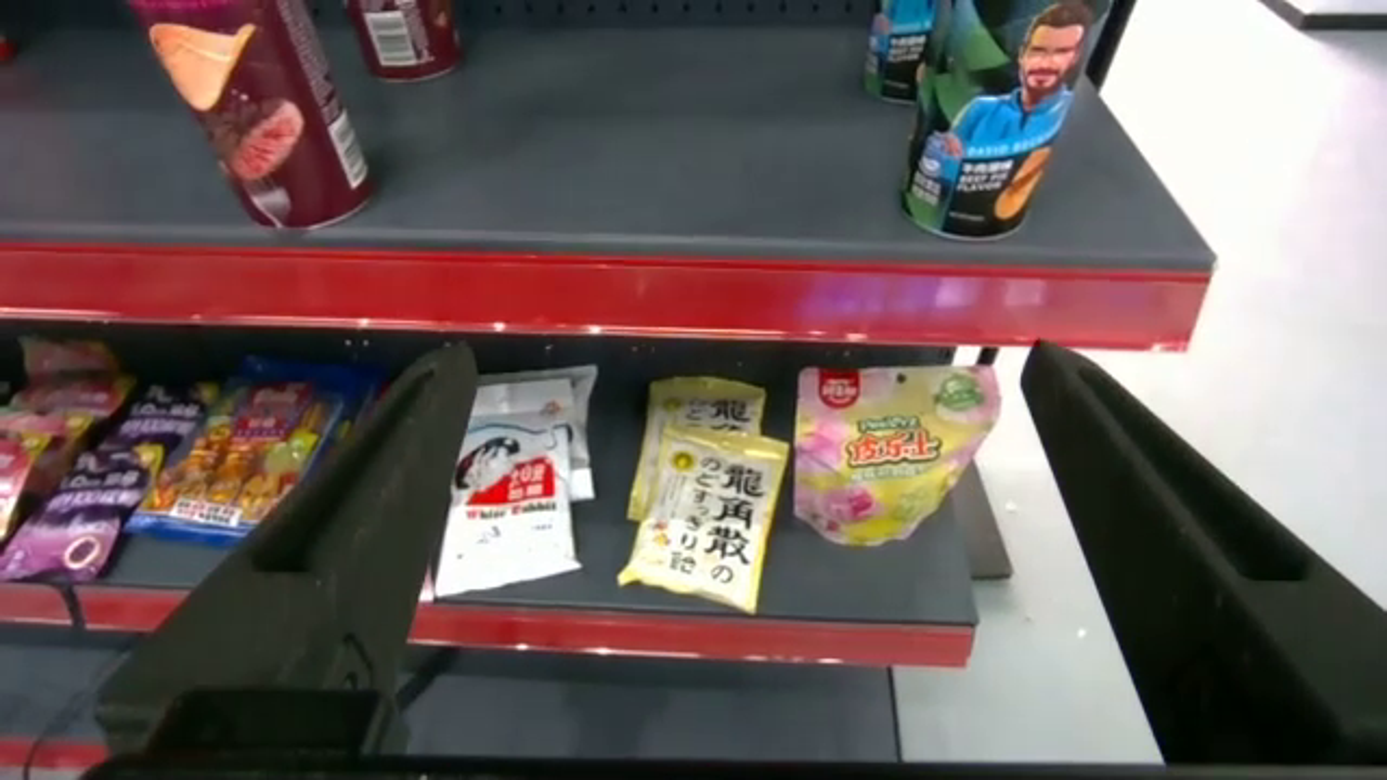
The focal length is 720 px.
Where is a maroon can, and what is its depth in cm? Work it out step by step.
Pixel: (406, 31)
Edges: (360, 40), (458, 40)
Size in the image = 458 - 360 = 98 px
True size ≈ 6.4 cm
Distance = focal length * true size / size in the image = 720 * 6.4 / 98 = 47.0 cm
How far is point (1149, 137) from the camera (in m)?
2.193
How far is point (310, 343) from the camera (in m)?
0.855
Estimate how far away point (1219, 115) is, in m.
2.274
